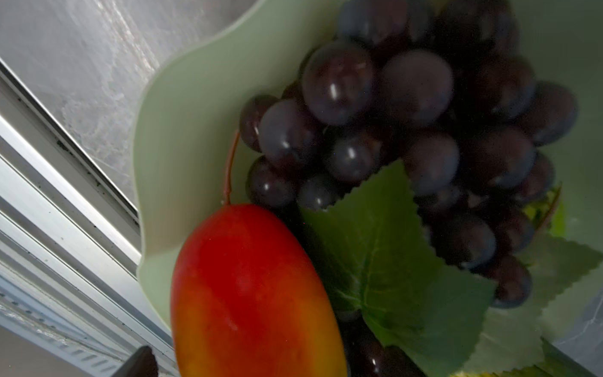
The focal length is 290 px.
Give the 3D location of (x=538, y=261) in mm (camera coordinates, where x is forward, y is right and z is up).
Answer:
(118, 89, -26)

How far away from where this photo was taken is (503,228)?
107 millimetres

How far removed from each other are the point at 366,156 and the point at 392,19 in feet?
0.10

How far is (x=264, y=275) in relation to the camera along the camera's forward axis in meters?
0.08

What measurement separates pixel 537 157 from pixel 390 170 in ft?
0.17

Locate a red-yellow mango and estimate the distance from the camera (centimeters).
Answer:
[259, 325], 7.3 centimeters

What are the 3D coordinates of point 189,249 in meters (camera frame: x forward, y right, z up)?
(0.086, -0.035, -0.018)

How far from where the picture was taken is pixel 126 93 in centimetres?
13.1

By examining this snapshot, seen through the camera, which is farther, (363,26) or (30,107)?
(30,107)

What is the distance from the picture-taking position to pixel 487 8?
8.2 centimetres

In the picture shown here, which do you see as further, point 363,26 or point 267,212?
point 267,212

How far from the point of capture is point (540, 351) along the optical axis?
0.12 metres

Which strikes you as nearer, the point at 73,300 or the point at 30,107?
the point at 30,107

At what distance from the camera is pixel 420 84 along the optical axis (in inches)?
2.81

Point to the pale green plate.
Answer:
(192,80)

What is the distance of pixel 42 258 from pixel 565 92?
26.5 centimetres

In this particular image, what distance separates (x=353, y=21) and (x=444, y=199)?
0.187 ft

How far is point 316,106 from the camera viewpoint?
0.238 feet

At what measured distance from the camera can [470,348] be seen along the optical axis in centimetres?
9.5
